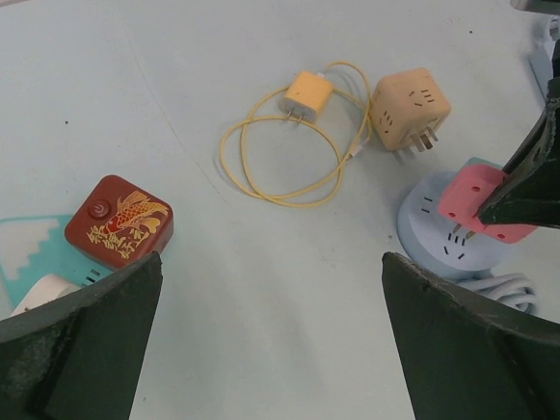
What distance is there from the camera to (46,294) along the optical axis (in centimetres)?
23.2

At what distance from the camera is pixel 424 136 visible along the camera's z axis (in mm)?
386

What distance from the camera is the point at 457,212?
0.29m

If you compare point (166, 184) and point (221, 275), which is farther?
point (166, 184)

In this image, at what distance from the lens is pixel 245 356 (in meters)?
0.31

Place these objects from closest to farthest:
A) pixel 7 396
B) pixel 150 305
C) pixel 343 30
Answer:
pixel 7 396
pixel 150 305
pixel 343 30

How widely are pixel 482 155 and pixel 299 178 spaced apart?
206 millimetres

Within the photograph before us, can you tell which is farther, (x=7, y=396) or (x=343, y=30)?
(x=343, y=30)

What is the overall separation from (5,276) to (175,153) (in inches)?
7.39

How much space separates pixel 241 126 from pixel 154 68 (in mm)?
127

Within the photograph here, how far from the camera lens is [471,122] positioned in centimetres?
43.1

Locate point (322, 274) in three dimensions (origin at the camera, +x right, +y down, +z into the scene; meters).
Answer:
(0.039, 0.059, 0.344)

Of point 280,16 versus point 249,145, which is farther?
point 280,16

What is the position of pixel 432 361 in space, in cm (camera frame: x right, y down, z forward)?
(4.2, 4.2, 10.2)

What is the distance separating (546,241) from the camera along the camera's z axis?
0.38m

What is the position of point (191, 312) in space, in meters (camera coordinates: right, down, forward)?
(-0.077, 0.089, 0.322)

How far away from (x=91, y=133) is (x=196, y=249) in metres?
0.17

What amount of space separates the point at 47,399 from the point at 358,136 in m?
0.37

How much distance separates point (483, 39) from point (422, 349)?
0.51 m

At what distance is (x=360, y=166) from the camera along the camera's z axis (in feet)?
1.30

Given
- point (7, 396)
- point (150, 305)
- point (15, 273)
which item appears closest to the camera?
point (7, 396)

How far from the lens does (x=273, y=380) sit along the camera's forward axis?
0.998ft

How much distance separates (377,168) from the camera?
0.40m
